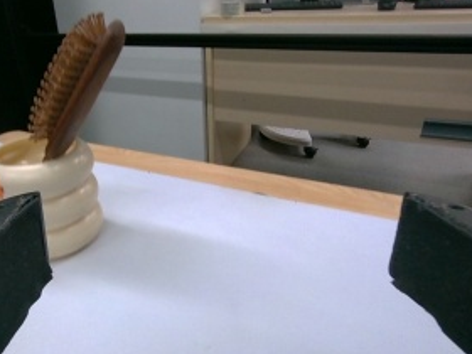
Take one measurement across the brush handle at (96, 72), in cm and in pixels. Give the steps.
Physical span: about 12.5 cm
Endpoints: (52, 157), (122, 22)
Apparent span = sqrt((122 - 52)^2 + (157 - 22)^2) = 152 px
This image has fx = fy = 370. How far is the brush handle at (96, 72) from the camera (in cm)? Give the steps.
Depth = focal length * physical span / apparent span = 370 * 12.5 / 152 = 30.4 cm
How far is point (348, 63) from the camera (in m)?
1.274
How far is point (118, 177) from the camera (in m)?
0.501
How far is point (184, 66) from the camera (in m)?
1.515
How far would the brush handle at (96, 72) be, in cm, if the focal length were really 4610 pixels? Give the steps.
Depth = focal length * physical span / apparent span = 4610 * 12.5 / 152 = 379.1 cm
